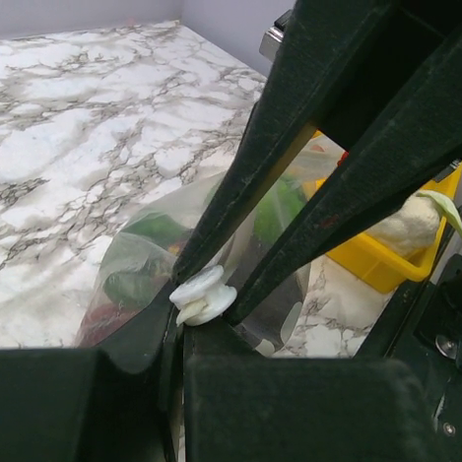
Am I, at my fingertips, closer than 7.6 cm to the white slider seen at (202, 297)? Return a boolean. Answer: true
